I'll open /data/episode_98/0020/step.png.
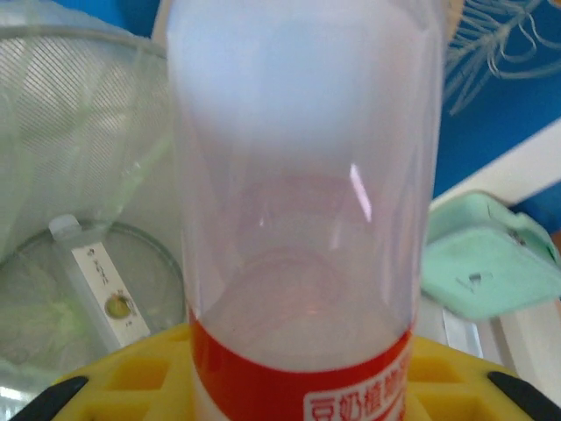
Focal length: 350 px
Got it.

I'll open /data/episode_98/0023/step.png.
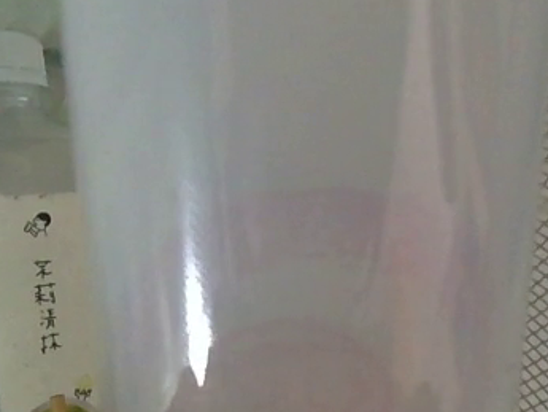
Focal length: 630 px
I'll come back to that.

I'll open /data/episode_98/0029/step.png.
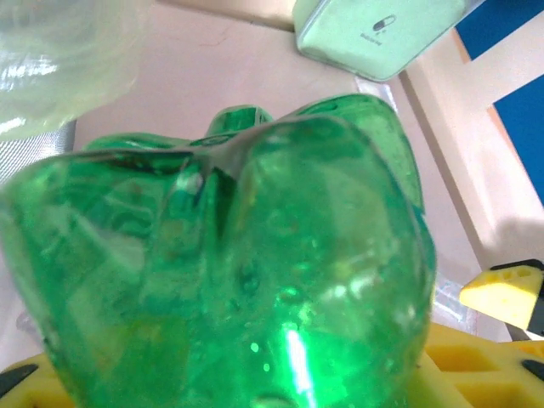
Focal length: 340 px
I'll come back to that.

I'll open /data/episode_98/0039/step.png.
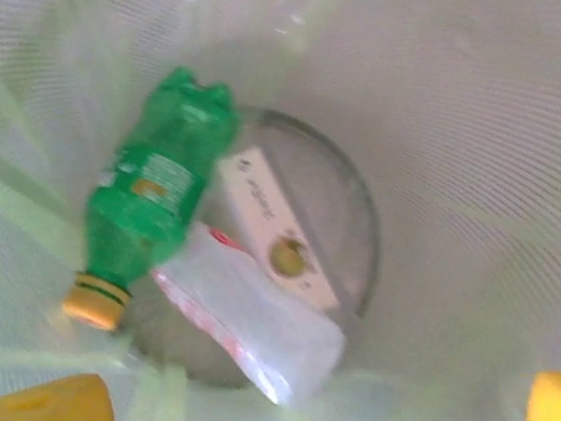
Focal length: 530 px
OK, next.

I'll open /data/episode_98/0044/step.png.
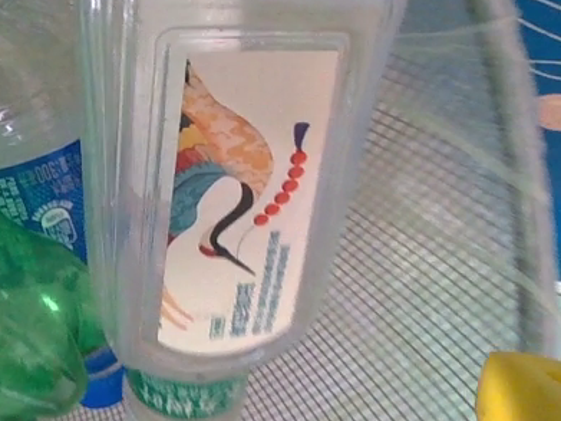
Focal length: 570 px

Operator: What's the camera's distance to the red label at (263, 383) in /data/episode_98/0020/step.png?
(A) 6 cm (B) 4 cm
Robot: (B) 4 cm
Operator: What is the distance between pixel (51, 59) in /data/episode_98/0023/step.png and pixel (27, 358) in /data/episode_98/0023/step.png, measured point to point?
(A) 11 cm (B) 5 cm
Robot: (A) 11 cm
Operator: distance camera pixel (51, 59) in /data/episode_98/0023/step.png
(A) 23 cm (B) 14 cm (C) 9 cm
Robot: (A) 23 cm
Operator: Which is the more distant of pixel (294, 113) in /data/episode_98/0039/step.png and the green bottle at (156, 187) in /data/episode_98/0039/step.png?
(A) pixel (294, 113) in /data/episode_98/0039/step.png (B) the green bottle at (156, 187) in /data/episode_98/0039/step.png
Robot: (A) pixel (294, 113) in /data/episode_98/0039/step.png
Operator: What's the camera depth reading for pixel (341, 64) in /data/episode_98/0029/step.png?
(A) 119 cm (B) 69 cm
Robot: (B) 69 cm
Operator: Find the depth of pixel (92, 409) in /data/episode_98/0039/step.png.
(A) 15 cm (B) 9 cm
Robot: (B) 9 cm
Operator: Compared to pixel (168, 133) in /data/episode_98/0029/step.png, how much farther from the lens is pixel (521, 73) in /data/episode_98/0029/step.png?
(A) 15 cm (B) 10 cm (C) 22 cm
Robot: (C) 22 cm
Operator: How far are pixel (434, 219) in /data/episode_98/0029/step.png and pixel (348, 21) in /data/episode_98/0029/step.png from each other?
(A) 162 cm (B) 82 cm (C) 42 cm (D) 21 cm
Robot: (C) 42 cm
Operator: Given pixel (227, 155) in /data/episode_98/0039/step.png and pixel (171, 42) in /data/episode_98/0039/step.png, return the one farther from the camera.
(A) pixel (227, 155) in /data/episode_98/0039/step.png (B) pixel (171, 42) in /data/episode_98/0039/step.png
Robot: (A) pixel (227, 155) in /data/episode_98/0039/step.png
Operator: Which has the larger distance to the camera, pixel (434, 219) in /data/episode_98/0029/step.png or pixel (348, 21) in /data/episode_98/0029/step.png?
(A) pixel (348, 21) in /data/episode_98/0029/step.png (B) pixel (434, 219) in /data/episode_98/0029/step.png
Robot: (B) pixel (434, 219) in /data/episode_98/0029/step.png
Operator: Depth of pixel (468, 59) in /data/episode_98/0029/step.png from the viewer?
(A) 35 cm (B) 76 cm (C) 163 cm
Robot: (B) 76 cm
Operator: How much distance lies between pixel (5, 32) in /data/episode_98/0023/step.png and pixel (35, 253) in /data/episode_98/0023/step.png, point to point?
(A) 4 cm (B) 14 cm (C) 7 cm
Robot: (C) 7 cm
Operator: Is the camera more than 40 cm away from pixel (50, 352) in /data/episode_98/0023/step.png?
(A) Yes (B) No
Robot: (B) No
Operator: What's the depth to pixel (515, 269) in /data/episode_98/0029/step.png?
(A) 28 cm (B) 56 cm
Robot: (A) 28 cm
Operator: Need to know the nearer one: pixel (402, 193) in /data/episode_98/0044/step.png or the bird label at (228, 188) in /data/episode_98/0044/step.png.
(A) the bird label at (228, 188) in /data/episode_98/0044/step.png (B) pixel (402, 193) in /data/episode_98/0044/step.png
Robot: (A) the bird label at (228, 188) in /data/episode_98/0044/step.png
